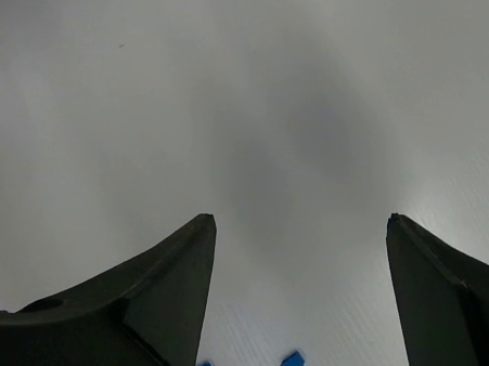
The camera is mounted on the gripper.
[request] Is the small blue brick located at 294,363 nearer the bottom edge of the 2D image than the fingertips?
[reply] Yes.
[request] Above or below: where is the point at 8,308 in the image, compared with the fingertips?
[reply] In the image, the point at 8,308 is below the fingertips.
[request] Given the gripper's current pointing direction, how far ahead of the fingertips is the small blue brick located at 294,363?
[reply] Estimated 1.5cm.
